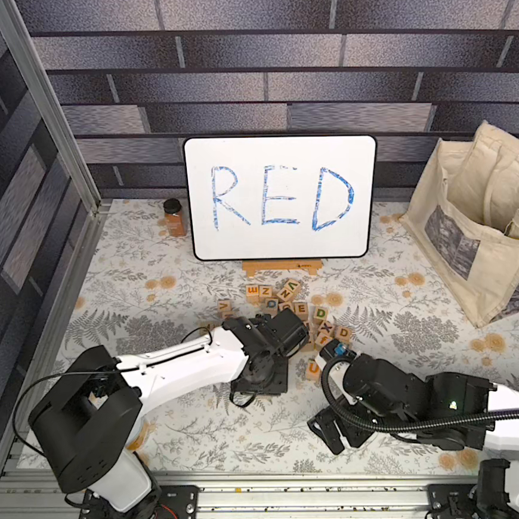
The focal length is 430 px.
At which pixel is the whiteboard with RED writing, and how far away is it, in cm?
(250, 197), 97.9 cm
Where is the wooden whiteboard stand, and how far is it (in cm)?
(250, 266), 104.7 cm
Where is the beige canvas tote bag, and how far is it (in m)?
(481, 209), 1.055 m
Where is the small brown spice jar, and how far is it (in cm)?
(175, 218), 110.0 cm
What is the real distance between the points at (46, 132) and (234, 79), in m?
0.477
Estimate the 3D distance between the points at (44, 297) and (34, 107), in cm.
44.6
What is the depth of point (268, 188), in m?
0.963
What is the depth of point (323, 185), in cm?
96.3
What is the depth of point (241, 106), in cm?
105.3
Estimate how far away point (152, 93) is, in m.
1.016
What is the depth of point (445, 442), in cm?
50.9
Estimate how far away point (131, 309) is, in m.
1.015
